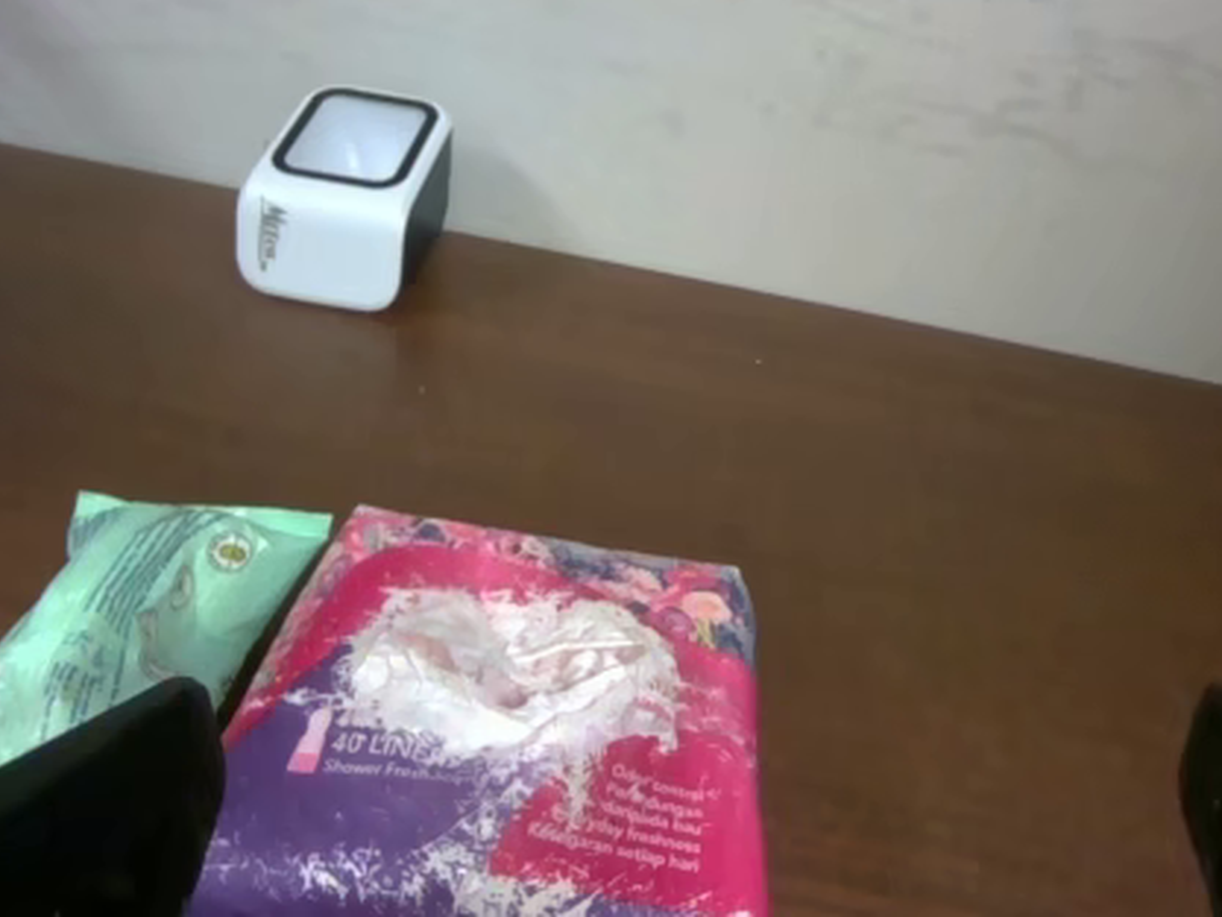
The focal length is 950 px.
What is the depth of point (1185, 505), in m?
0.48
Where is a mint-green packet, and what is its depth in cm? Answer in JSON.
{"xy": [159, 599], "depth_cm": 26.7}
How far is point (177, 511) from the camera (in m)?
0.29
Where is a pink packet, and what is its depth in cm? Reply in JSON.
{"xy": [493, 739], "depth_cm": 21.8}
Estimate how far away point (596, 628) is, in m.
0.25
